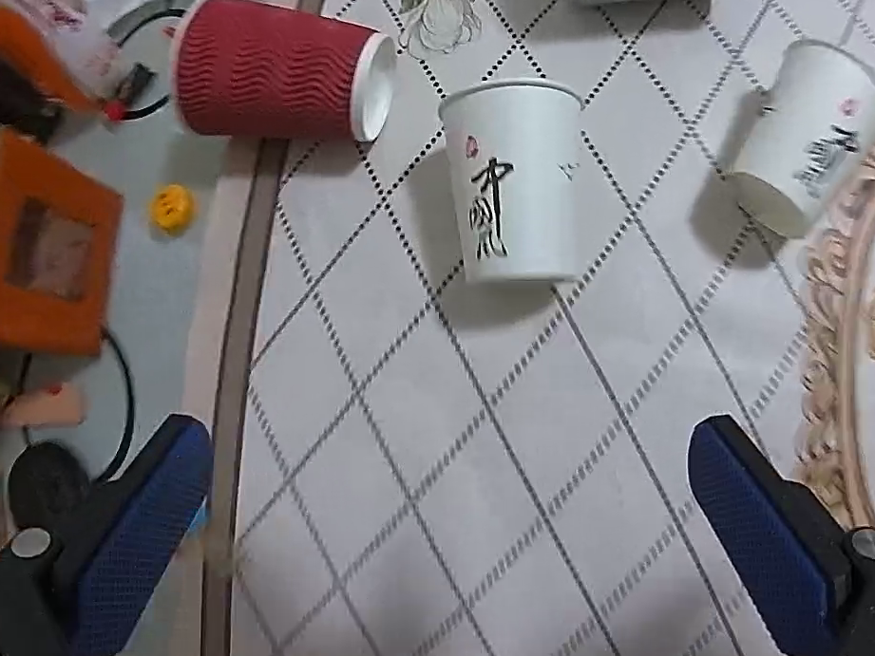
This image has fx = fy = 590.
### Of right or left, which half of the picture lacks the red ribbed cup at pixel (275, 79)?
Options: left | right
right

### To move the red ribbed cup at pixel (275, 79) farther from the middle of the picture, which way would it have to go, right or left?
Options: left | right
left

